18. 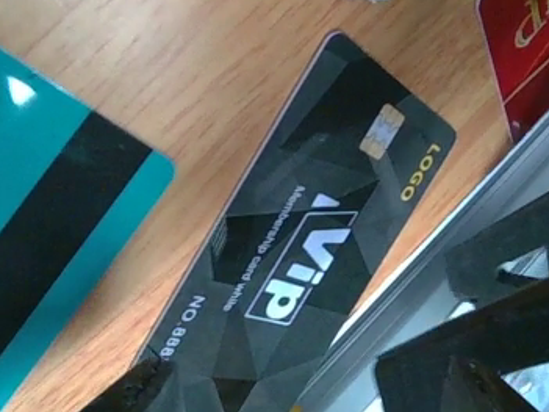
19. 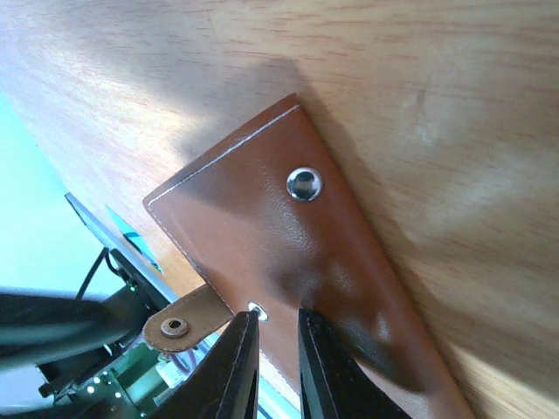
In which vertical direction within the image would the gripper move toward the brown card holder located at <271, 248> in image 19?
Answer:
up
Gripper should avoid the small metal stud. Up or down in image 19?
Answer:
down
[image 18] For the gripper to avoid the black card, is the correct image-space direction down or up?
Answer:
down
